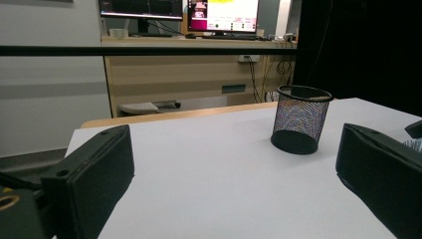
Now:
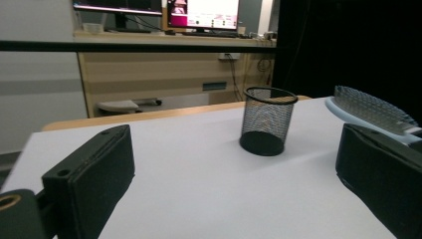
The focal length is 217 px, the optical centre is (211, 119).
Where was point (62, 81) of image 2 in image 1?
[89, 84]
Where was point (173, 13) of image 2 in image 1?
[193, 17]
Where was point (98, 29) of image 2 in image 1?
[123, 34]
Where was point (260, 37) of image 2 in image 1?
[279, 39]
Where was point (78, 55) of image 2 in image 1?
[104, 59]
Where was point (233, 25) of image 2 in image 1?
[252, 28]
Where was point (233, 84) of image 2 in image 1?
[252, 86]
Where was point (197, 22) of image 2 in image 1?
[216, 25]
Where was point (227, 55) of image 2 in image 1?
[246, 57]
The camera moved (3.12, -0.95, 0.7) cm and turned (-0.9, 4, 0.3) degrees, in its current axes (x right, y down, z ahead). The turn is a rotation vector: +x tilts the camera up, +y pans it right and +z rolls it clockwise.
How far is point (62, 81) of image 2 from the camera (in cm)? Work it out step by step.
In image 1: (89, 84)
Lens distortion: small
With the camera's turn undone = (89, 84) rotated by (0.9, -4, -0.3) degrees = (68, 80)
Shift in x = 68 - 62 = 6 px, too small to triangulate
Depth by eye ≈ 122.0 cm
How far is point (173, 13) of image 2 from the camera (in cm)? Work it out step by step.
In image 1: (193, 17)
Lens distortion: small
With the camera's turn undone = (193, 17) rotated by (0.9, -4, -0.3) degrees = (177, 12)
Shift in x = 177 - 173 = 4 px, too small to triangulate
Depth by eye ≈ 168.2 cm
